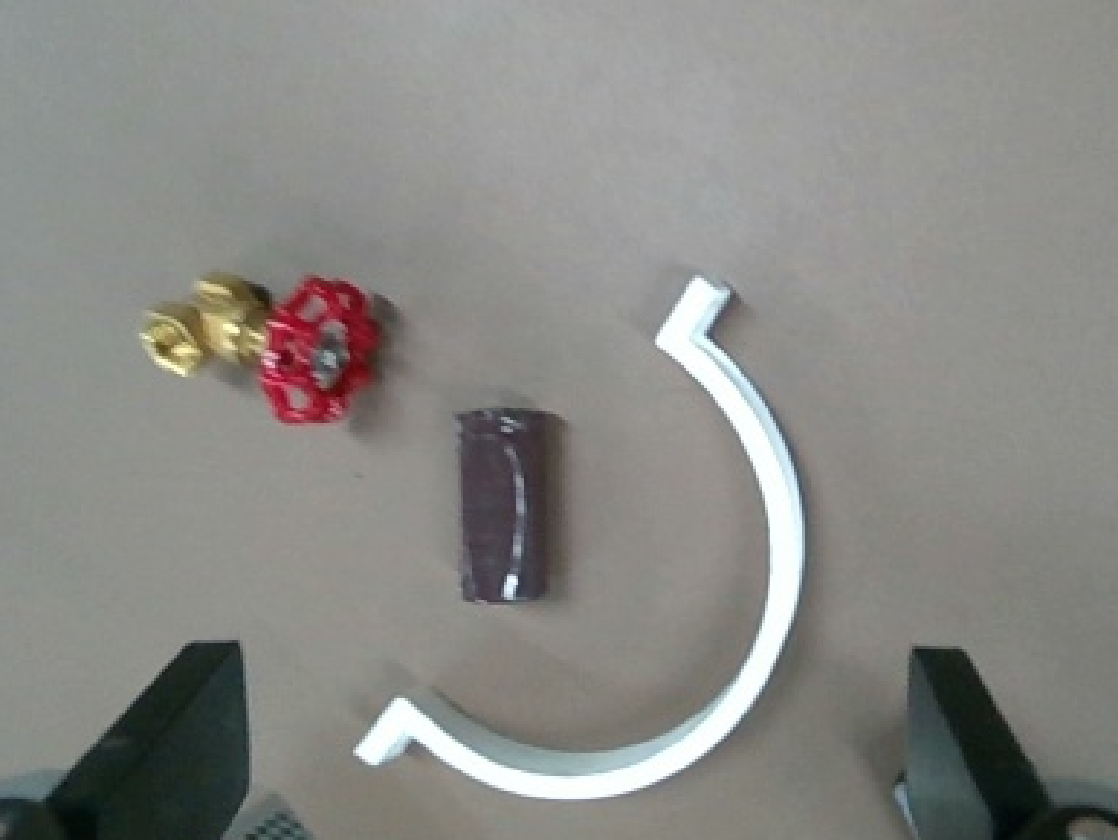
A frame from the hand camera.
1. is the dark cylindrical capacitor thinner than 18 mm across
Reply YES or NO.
NO
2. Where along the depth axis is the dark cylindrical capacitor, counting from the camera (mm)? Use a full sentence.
From the viewpoint of this photo, the dark cylindrical capacitor is 367 mm away.
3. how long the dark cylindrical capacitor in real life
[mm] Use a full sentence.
End to end, the dark cylindrical capacitor spans about 63 mm.
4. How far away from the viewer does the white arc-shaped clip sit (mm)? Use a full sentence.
The estimated depth of the white arc-shaped clip from the camera is 346 mm.
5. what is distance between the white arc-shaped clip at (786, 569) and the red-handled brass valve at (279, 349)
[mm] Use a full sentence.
The red-handled brass valve lies at a distance from the white arc-shaped clip of about 176 mm.
